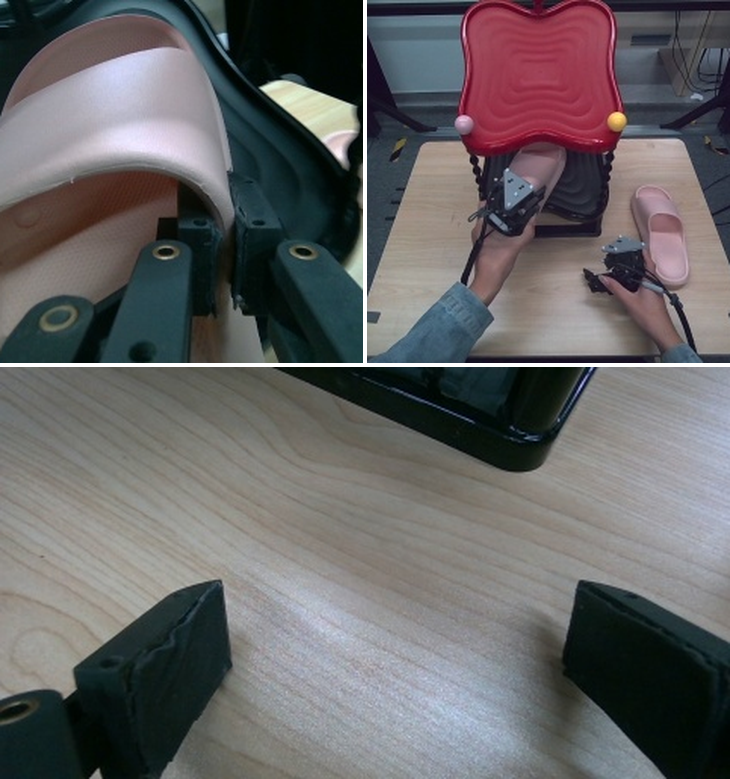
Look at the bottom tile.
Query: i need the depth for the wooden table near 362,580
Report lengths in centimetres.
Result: approx. 10.8 centimetres
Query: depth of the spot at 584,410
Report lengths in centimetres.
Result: approx. 14.2 centimetres
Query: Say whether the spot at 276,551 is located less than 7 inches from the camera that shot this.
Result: yep
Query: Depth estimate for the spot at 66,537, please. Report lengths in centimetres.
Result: approx. 11.5 centimetres
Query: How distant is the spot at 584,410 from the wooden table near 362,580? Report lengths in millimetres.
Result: approx. 111 millimetres
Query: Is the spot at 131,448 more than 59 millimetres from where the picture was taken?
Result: yep
